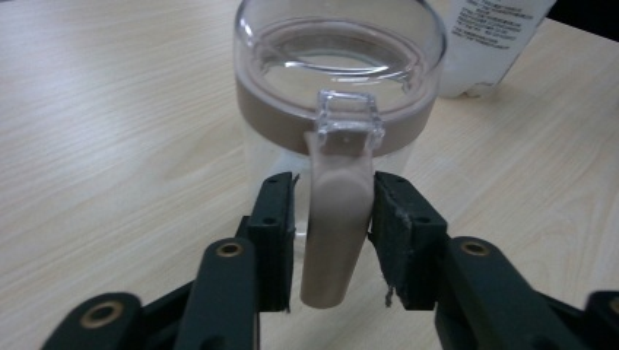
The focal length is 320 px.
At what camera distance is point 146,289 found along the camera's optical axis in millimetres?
154

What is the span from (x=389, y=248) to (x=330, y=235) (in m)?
0.016

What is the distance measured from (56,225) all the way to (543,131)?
1.144ft

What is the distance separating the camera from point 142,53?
297mm

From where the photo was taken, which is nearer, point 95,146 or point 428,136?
point 95,146

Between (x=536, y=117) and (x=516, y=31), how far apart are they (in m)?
0.086

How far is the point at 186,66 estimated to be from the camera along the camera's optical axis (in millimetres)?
288

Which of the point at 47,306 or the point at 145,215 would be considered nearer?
the point at 47,306

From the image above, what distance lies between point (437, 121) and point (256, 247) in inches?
8.92

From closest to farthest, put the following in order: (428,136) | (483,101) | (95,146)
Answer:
(95,146)
(428,136)
(483,101)

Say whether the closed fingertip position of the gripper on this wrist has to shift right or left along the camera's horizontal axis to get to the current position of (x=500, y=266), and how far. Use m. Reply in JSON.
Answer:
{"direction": "right", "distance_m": 0.029}

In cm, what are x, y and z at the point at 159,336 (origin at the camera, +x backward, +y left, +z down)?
(-6.1, 2.9, 3.1)

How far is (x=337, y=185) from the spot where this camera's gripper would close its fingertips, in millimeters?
32

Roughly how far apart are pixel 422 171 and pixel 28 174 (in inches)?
9.88

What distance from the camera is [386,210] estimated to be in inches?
3.41

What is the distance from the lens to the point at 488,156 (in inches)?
9.20

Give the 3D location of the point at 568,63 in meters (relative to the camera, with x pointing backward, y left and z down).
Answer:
(-0.343, -0.283, -0.122)

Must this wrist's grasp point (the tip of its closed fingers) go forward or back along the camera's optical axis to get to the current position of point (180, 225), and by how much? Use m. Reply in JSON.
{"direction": "forward", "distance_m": 0.065}

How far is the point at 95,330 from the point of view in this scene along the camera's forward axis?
0.051 metres

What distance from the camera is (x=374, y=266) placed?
0.170 metres

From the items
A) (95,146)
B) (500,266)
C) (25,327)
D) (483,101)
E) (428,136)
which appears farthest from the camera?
(483,101)

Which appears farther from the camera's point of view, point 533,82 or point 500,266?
point 533,82

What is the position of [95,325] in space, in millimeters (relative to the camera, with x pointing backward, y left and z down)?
(-52, 35, 25)

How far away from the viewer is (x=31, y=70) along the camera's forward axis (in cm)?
26.2

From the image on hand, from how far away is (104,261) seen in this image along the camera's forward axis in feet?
0.529

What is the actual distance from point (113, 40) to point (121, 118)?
5.09 inches

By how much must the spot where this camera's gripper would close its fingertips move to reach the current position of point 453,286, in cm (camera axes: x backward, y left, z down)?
(4.8, -2.0, 1.6)
